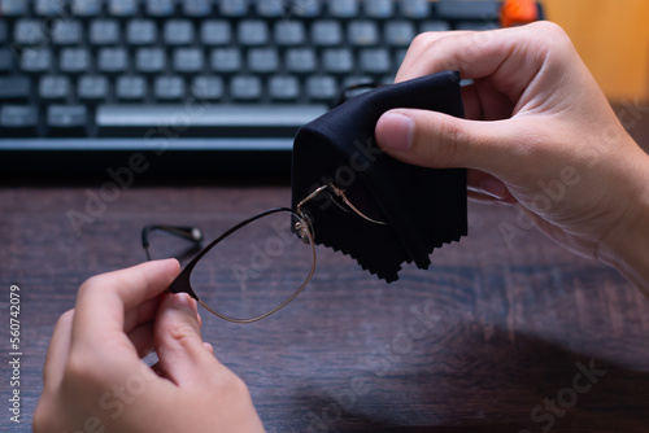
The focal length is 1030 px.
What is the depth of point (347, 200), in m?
0.409
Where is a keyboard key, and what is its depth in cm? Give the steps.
Position in the image: (204, 119)
Opposite edges: (95, 119), (326, 109)
Apparent size = √((326 - 95)² + (119 - 109)²) = 231 px
True size ≈ 11.1 cm
Depth = focal length · true size / apparent size = 1030 · 11.1 / 231 = 49.5 cm
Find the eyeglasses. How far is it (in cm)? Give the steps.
Position in the image: (251, 261)
Opposite edges: (170, 287), (383, 222)
Apparent size = √((383 - 170)² + (287 - 222)²) = 223 px
True size ≈ 10.2 cm
Depth = focal length · true size / apparent size = 1030 · 10.2 / 223 = 47.1 cm
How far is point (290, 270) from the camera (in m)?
0.474
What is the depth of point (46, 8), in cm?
50.7
